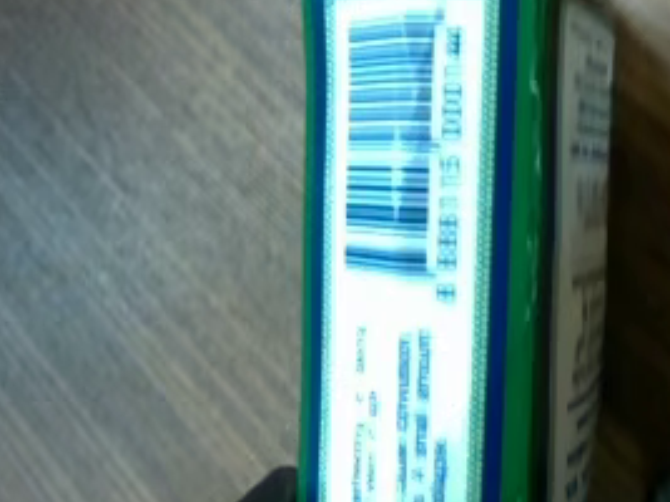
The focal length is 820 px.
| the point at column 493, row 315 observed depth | 74 mm. |
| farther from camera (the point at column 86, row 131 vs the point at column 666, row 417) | The point at column 86, row 131. |
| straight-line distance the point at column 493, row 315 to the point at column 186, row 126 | 73 mm. |
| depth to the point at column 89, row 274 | 145 mm. |
